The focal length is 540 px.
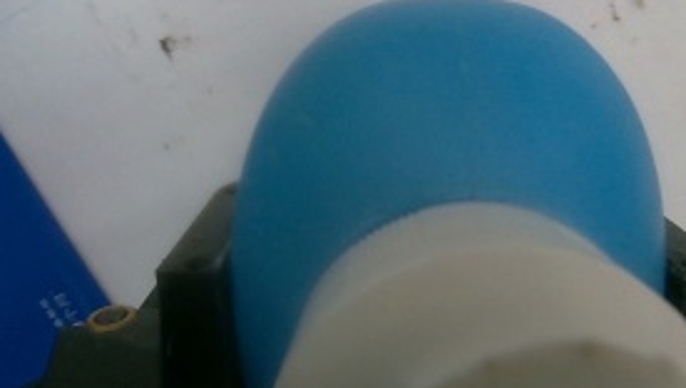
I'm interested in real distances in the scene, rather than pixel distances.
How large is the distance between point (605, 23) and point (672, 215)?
0.301 ft

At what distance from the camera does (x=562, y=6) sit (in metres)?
0.216

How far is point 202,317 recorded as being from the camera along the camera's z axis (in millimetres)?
79

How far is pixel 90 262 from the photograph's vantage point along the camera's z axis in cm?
25.5

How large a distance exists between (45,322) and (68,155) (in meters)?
0.072

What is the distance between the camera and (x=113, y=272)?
0.839ft

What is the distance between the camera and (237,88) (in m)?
0.231

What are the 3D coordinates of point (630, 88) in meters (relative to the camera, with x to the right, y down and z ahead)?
(0.122, -0.045, 0.223)

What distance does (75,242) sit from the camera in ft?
0.829

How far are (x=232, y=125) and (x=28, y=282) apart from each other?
0.103 m

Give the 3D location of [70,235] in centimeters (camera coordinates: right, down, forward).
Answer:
(-12.4, 1.9, 25.2)

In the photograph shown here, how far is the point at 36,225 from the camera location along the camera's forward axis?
23.6cm

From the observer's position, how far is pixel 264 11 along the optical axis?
223 millimetres

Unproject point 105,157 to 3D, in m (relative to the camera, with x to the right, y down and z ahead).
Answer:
(-0.104, -0.016, 0.242)

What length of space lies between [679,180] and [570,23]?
8.7 centimetres

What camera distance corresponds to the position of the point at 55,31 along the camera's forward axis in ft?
0.752
